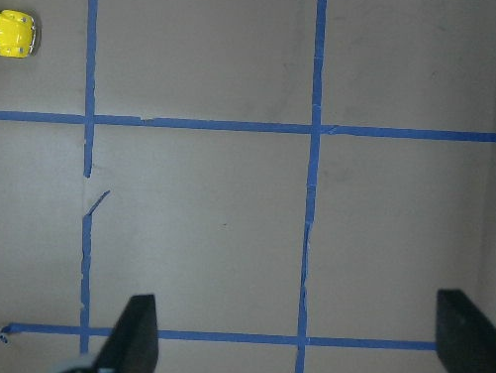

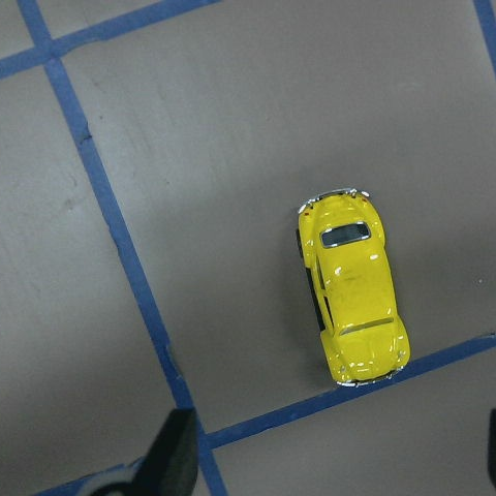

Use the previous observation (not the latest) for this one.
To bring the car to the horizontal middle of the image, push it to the right.
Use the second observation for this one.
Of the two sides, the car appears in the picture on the right.
